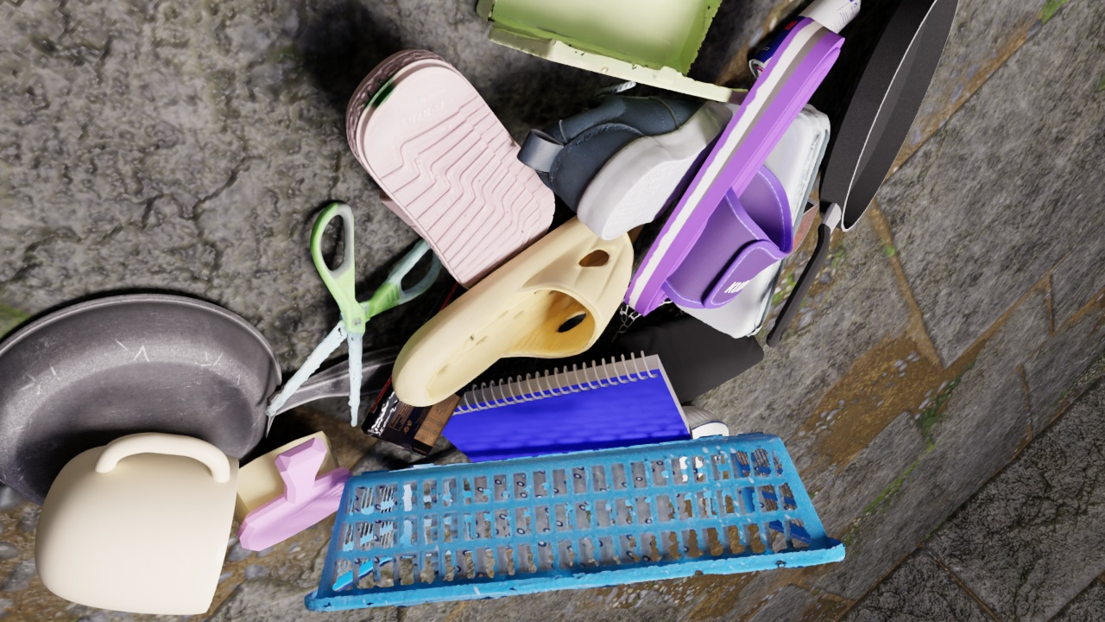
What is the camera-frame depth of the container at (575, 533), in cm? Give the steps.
Opposite edges: (306, 601), (844, 547)
Actual span across the view ~ 43.6 cm
Apparent span = sqrt((844 - 306)**2 + (601 - 547)**2) = 541 px
Focal length ~ 790 px
Depth = focal length * actual span / apparent span = 790 * 43.6 / 541 = 63.7 cm
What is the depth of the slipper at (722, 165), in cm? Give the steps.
Opposite edges: (823, 28), (631, 307)
Actual span across the view ~ 25.6 cm
Apparent span = sqrt((823 - 631)**2 + (307 - 28)**2) = 339 px
Depth = focal length * actual span / apparent span = 790 * 25.6 / 339 = 59.7 cm
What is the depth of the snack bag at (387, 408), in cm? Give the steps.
Opposite edges: (459, 284), (372, 437)
Actual span across the view ~ 13.9 cm
Apparent span = sqrt((459 - 372)**2 + (437 - 284)**2) = 176 px
Depth = focal length * actual span / apparent span = 790 * 13.9 / 176 = 62.4 cm
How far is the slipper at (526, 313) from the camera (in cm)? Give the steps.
Opposite edges: (400, 400), (631, 239)
Actual span across the view ~ 21.7 cm
Apparent span = sqrt((631 - 400)**2 + (400 - 239)**2) = 282 px
Depth = focal length * actual span / apparent span = 790 * 21.7 / 282 = 60.8 cm
